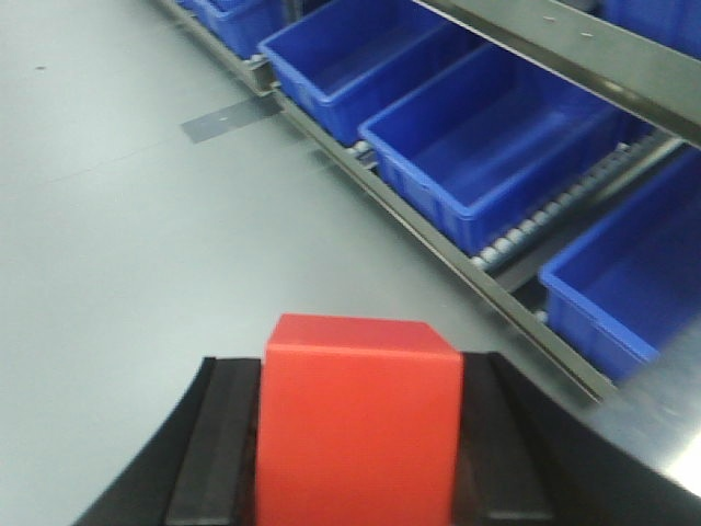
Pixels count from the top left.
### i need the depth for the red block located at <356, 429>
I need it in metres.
Roughly 0.095 metres.

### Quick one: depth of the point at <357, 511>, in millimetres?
Roughly 96 millimetres.

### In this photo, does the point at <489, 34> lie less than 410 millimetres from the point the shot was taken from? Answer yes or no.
No.

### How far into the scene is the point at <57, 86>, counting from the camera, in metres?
Roughly 1.769 metres.

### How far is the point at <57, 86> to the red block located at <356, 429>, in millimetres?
Roughly 2004 millimetres.

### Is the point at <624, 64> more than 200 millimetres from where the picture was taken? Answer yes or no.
Yes.

